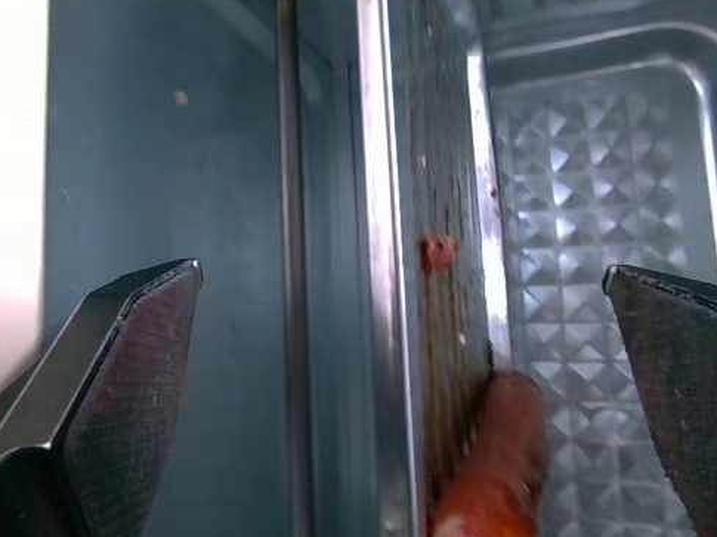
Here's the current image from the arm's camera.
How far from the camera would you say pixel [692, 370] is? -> Looks like 8.1 centimetres.
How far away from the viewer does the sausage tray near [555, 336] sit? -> It's roughly 23.6 centimetres from the lens.
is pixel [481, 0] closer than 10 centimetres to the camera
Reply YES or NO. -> NO
